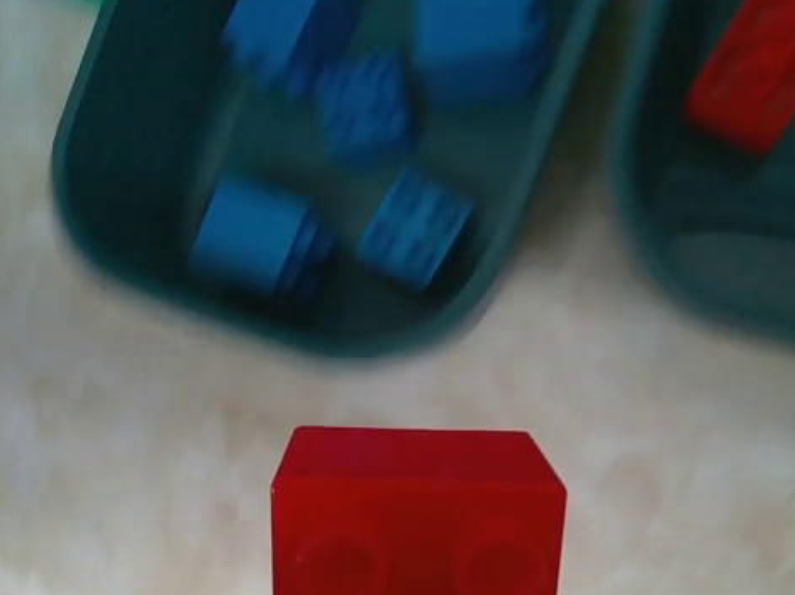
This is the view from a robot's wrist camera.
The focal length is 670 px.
width check, the blue lego seen at (417, 224) vs 5 cm: is it wider
a) No
b) Yes
a
What distance is the blue lego seen at (417, 224) from the camera at?
a) 44 cm
b) 24 cm
c) 145 cm
d) 79 cm
b
